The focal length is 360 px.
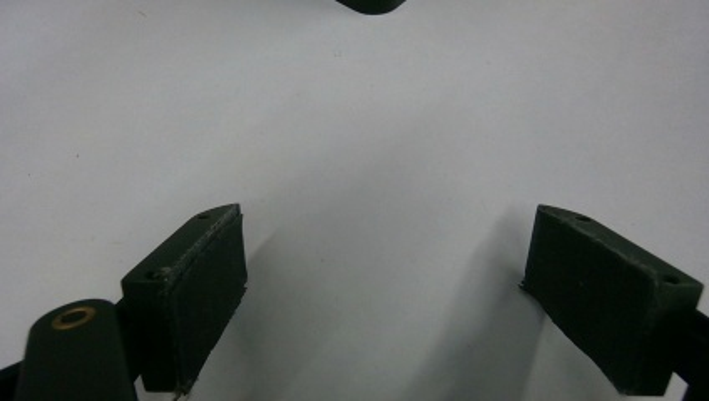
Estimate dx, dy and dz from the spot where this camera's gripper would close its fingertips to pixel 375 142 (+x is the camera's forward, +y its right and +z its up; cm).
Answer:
(2.7, -0.2, 3.0)

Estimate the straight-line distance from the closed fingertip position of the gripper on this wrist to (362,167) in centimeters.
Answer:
3.1

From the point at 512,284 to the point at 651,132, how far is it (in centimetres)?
9.0

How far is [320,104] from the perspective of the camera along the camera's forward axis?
0.148 meters

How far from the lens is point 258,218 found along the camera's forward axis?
0.130 metres

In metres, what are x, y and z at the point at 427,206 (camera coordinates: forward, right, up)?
(0.129, 0.026, -0.002)

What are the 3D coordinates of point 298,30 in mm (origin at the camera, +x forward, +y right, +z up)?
(168, -26, 79)

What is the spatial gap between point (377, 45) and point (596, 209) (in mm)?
112

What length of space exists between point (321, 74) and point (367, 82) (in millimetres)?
20

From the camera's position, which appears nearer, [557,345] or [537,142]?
[557,345]

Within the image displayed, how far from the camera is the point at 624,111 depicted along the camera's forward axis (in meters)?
0.147

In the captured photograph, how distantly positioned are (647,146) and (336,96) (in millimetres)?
124

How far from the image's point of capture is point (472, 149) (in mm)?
139

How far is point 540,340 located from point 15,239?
0.180 meters

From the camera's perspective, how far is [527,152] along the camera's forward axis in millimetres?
138

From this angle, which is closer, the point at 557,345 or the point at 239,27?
the point at 557,345

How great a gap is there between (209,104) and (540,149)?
133 millimetres

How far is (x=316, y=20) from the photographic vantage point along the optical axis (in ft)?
0.563

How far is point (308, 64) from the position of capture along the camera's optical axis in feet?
0.520

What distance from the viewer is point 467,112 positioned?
147mm

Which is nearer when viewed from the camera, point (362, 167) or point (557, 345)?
point (557, 345)

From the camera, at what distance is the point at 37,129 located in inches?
5.78

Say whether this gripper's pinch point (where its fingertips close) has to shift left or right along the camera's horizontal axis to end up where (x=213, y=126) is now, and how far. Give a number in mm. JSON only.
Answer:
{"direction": "left", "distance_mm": 66}

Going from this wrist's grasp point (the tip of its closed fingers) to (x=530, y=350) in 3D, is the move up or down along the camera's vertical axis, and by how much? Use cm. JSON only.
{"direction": "down", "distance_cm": 3.8}

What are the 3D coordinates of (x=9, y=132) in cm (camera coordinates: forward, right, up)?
(14.6, -14.0, 2.8)
